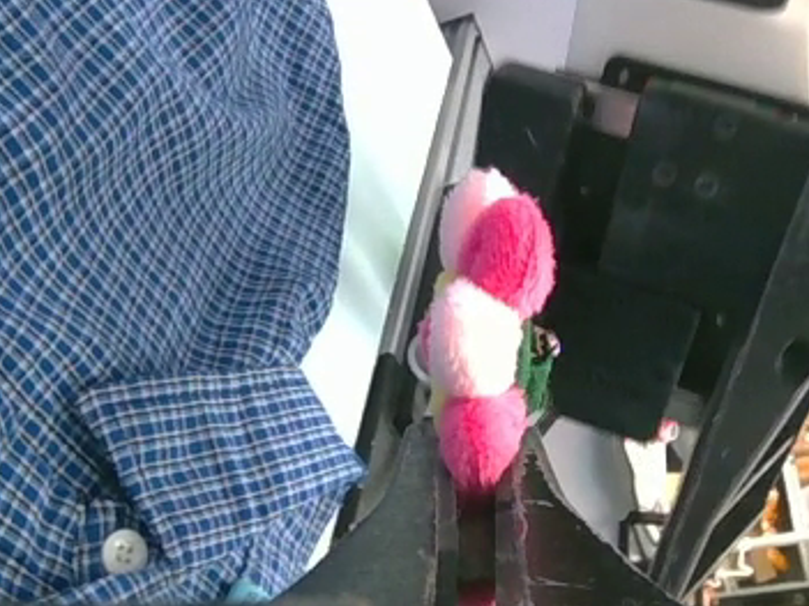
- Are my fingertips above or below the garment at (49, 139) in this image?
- below
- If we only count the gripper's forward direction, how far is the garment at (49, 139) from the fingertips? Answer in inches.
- approx. 4.2 in
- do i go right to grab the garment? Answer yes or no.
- no
